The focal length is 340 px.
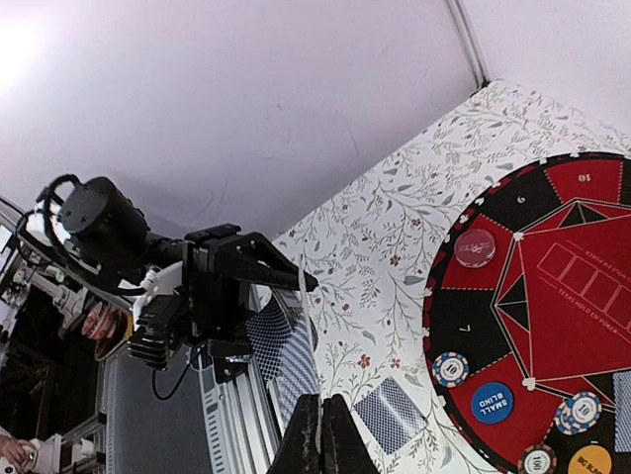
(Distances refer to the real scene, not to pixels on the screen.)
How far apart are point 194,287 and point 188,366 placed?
462 millimetres

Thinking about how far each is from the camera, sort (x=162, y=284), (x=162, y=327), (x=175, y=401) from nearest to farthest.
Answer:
(x=162, y=327), (x=162, y=284), (x=175, y=401)

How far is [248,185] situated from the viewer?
2.287 feet

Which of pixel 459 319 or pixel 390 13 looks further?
pixel 390 13

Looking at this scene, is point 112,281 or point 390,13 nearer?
point 112,281

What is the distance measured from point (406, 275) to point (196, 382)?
43.8cm

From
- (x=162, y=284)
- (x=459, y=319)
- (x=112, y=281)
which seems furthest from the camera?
(x=459, y=319)

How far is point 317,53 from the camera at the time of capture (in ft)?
1.890

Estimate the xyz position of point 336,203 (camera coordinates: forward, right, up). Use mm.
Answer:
(675, 43, 67)

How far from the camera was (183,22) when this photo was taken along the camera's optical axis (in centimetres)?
47.1

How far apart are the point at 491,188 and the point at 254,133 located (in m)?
0.445

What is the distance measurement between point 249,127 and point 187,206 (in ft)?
0.702

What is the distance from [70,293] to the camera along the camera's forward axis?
3.729ft

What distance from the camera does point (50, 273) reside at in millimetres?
1047

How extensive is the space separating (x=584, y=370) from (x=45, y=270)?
157.3cm

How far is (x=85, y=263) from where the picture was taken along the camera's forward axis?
0.291 meters

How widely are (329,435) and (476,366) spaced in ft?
1.138

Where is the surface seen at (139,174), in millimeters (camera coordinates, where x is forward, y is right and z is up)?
(610, -354, 125)

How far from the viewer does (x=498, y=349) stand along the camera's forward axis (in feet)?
1.130

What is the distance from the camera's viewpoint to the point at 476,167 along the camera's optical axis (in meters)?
0.527

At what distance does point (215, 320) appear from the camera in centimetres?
26.6

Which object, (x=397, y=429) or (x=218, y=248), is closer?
(x=218, y=248)

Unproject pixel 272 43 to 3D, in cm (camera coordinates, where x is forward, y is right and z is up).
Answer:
(54.1, -7.9, 35.2)
